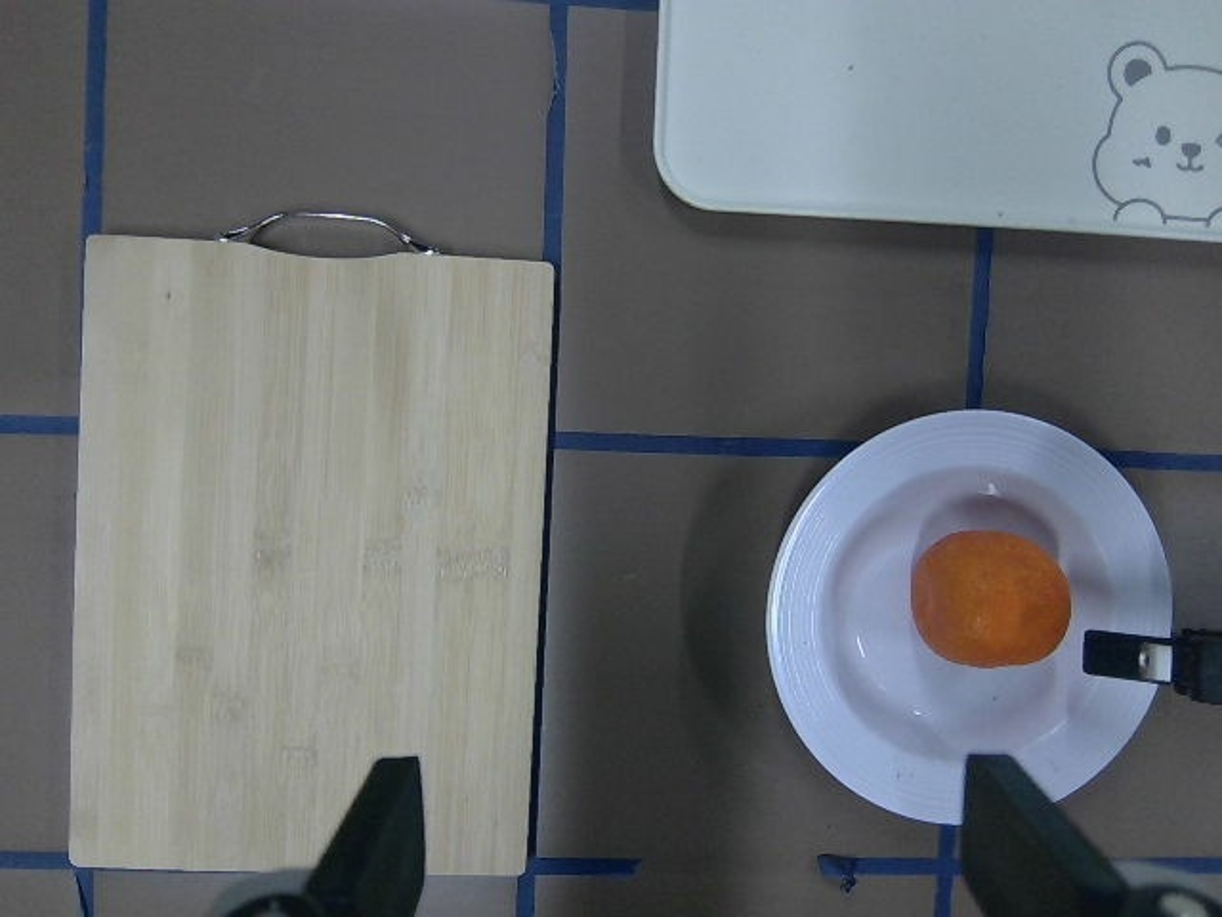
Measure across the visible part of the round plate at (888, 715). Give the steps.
Physical size ≈ 22.4 cm
Edge pixels: (770, 660), (1166, 567)
Size in the image = √((1166 − 770)² + (660 − 567)²) = 407 px
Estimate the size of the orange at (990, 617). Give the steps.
Physical size ≈ 6.8 cm
Edge pixels: (990, 532), (990, 665)
Size in the image = 665 − 532 = 133 px
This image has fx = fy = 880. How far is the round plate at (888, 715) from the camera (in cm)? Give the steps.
Depth = focal length × physical size / size in the image = 880 × 22.4 / 407 = 48.4 cm
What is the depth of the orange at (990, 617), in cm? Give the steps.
Depth = focal length × physical size / size in the image = 880 × 6.8 / 133 = 45.0 cm
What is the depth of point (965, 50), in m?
0.48
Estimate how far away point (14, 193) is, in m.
0.46
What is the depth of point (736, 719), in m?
0.50
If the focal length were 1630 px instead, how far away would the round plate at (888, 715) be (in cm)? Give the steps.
Depth = focal length × physical size / size in the image = 1630 × 22.4 / 407 = 89.7 cm
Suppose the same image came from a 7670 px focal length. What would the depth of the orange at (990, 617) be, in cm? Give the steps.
Depth = focal length × physical size / size in the image = 7670 × 6.8 / 133 = 392.2 cm
